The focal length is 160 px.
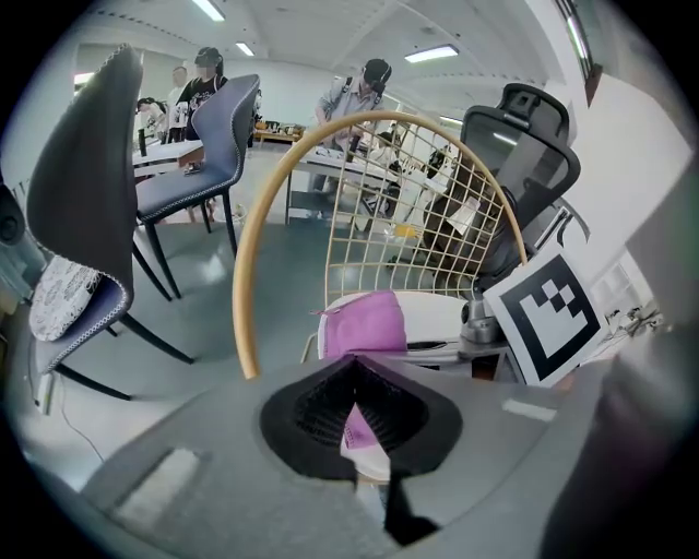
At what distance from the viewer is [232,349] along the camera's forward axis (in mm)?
506

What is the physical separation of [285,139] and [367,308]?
4950mm

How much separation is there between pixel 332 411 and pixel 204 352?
0.69 metres

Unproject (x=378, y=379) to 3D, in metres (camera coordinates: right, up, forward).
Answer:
(0.014, -0.054, 0.078)

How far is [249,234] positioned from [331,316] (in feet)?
0.37

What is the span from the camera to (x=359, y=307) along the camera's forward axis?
16.6 cm

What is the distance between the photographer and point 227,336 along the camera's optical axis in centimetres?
52.7

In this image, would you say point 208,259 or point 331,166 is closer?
point 208,259

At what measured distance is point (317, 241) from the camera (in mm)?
1086

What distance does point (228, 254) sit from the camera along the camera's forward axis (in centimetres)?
75.4

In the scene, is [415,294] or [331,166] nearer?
[415,294]

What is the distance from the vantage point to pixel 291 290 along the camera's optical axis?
2.436ft

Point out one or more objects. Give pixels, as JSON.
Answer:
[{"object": "black office chair", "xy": [525, 152]}]

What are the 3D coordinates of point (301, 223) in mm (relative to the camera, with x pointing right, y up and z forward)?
(-381, 411, 1201)

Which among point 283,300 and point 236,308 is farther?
point 283,300

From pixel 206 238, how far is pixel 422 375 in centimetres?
115.6

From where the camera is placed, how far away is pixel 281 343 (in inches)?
22.83

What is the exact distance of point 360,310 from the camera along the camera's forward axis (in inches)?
6.41
